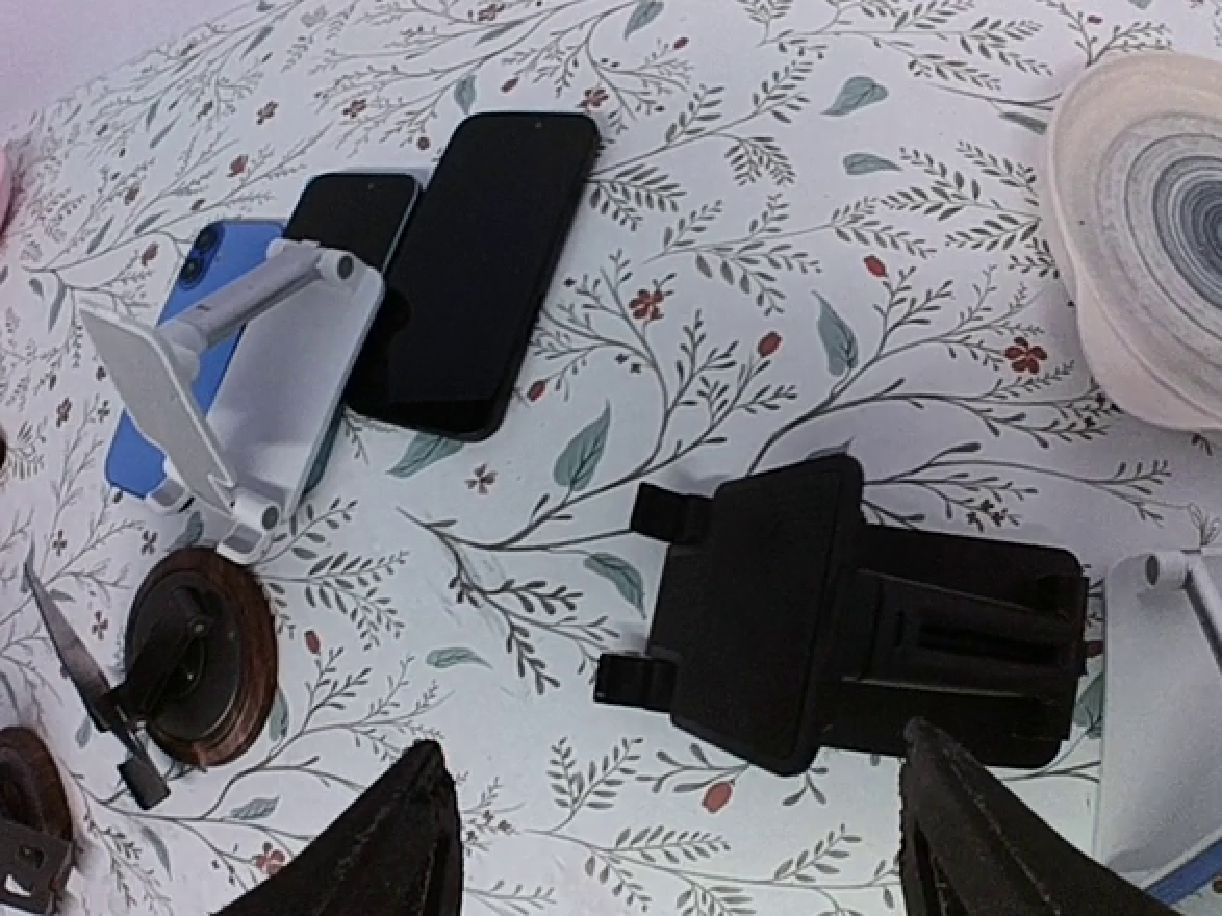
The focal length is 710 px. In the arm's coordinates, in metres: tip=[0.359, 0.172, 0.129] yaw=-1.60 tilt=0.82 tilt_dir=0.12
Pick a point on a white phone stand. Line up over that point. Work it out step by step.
White phone stand: pixel (284, 394)
Where the gripper would land: (719, 737)
Error right in the image ≈ -0.171 m
Error up in the image ≈ 0.116 m
Image right, in the arm's axes = (cos(yaw), sin(yaw)) = (cos(-1.60), sin(-1.60)) = (-0.029, -1.000)
Image up, in the arm's axes = (-sin(yaw), cos(yaw)) = (1.000, -0.029)
Move = error right * image right + error up * image up = -0.171 * (-0.029, -1.000) + 0.116 * (1.000, -0.029) = (0.121, 0.168) m
Goal = tip + move = (0.359, 0.172) + (0.121, 0.168) = (0.480, 0.340) m
Distance to move = sqrt(0.121^2 + 0.168^2) = 0.207 m
Lined up before the move (within 0.02 m)? 0.207 >= 0.02, so no
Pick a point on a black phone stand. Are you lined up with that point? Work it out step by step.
Black phone stand: pixel (812, 625)
Where the gripper would land: (719, 737)
Error right in the image ≈ 0.021 m
Error up in the image ≈ 0.024 m
Image right, in the arm's axes = (cos(yaw), sin(yaw)) = (cos(-1.60), sin(-1.60)) = (-0.029, -1.000)
Image up, in the arm's axes = (-sin(yaw), cos(yaw)) = (1.000, -0.029)
Move = error right * image right + error up * image up = 0.021 * (-0.029, -1.000) + 0.024 * (1.000, -0.029) = (0.023, -0.022) m
Goal = tip + move = (0.359, 0.172) + (0.023, -0.022) = (0.382, 0.150) m
Distance to move = sqrt(0.023^2 + (-0.022)^2) = 0.032 m
Lined up (within 0.02 m)? 0.032 >= 0.02, so no
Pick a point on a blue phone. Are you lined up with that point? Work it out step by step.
Blue phone: pixel (230, 250)
Where the gripper would land: (719, 737)
Error right in the image ≈ -0.239 m
Error up in the image ≈ 0.204 m
Image right, in the arm's axes = (cos(yaw), sin(yaw)) = (cos(-1.60), sin(-1.60)) = (-0.029, -1.000)
Image up, in the arm's axes = (-sin(yaw), cos(yaw)) = (1.000, -0.029)
Move = error right * image right + error up * image up = -0.239 * (-0.029, -1.000) + 0.204 * (1.000, -0.029) = (0.211, 0.233) m
Goal = tip + move = (0.359, 0.172) + (0.211, 0.233) = (0.570, 0.405) m
Distance to move = sqrt(0.211^2 + 0.233^2) = 0.314 m
Lined up (within 0.02 m)? 0.314 >= 0.02, so no
